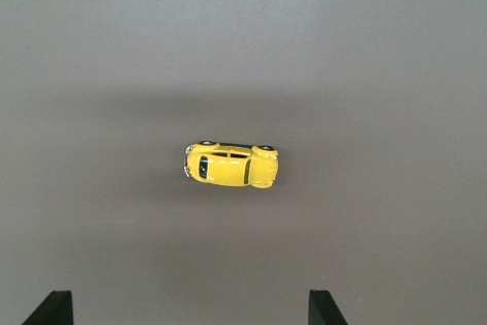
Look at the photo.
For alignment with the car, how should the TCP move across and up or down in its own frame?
right: 25 millimetres; up: 18 millimetres

